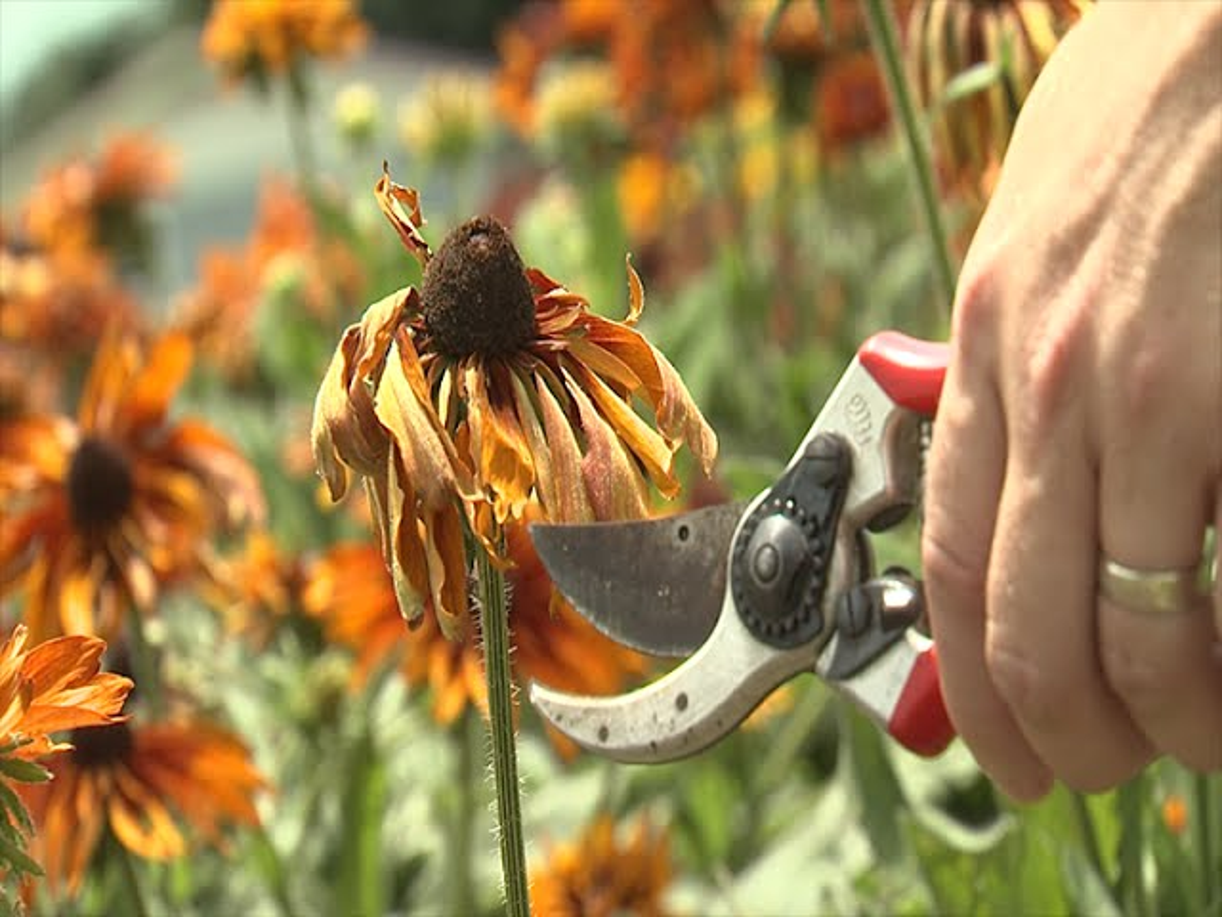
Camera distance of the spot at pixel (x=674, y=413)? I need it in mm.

The depth is 656 mm.

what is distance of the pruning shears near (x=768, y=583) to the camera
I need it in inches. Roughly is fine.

Looks like 26 in.

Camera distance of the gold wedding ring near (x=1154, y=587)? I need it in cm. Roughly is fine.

I'd estimate 58 cm.

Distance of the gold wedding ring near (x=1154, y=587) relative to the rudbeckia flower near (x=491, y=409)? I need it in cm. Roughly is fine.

That's roughly 14 cm.

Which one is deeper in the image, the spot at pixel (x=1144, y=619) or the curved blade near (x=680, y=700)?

The curved blade near (x=680, y=700) is the more distant one.

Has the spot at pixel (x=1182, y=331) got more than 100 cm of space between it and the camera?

No.

